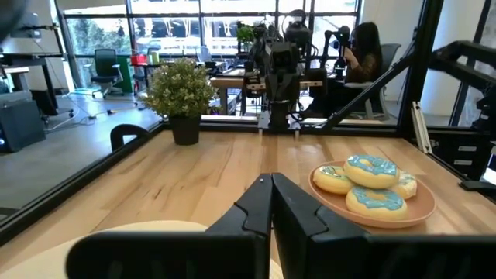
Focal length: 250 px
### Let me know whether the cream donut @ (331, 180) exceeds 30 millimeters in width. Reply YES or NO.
YES

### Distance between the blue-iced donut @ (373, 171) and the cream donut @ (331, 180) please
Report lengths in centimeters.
6.6 centimeters

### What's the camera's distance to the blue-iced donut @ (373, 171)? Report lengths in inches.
15.0 inches

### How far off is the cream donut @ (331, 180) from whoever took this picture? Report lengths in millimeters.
415 millimeters

